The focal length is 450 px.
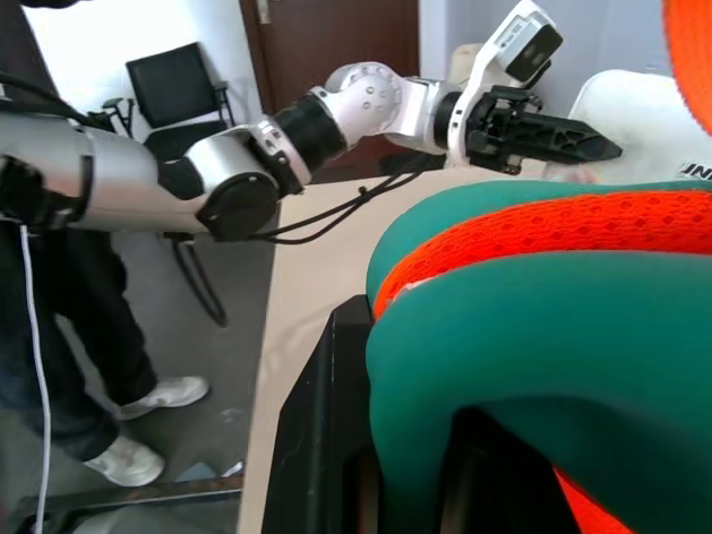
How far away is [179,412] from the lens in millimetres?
1039

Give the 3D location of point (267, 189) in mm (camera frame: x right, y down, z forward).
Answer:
(-66, -58, 332)

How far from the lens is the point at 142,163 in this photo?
0.949 feet

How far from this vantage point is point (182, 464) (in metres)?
0.95

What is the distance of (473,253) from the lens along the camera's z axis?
0.06 meters

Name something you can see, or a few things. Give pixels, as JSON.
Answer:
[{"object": "black chair", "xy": [181, 93]}]

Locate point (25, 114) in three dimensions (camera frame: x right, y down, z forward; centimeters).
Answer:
(-18.7, -8.6, 24.7)

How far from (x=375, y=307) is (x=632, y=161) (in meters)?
0.29

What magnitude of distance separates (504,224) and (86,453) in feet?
3.48

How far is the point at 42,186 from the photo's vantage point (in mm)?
249

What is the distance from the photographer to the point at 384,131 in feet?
1.23

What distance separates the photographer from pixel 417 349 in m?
0.06

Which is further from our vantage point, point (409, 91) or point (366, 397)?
point (409, 91)

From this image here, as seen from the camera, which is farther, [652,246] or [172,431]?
[172,431]

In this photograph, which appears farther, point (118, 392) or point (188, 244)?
point (118, 392)

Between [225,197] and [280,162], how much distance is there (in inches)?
1.98

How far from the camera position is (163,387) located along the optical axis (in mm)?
1015

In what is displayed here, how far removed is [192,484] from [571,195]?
1027mm
